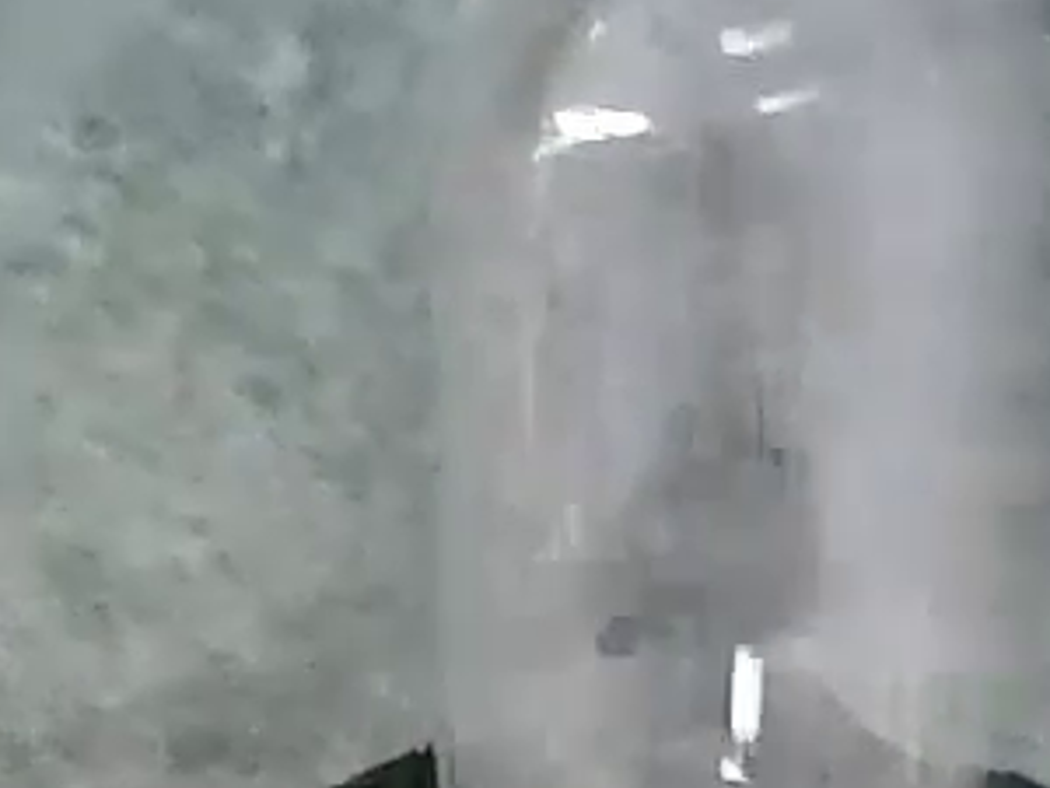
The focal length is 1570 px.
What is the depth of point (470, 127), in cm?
11.9
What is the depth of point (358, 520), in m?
0.130
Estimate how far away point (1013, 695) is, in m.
0.136
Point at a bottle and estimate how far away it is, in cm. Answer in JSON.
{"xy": [729, 159], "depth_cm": 11.6}
